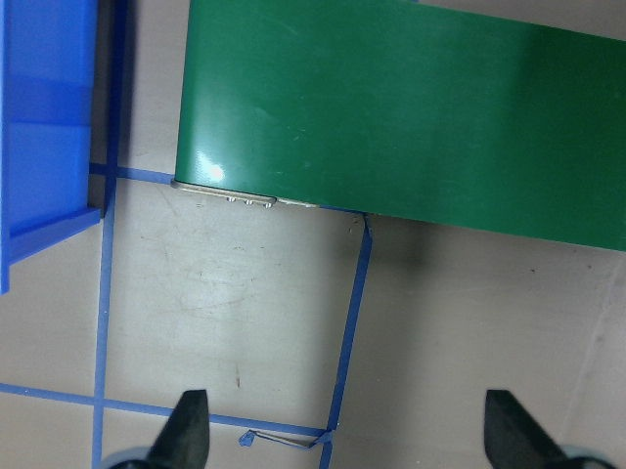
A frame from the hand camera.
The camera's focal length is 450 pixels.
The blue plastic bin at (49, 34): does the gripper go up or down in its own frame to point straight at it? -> up
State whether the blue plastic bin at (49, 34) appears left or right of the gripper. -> left
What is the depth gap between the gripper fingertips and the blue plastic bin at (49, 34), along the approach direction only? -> about 171mm
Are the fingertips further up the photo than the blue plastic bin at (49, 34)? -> no
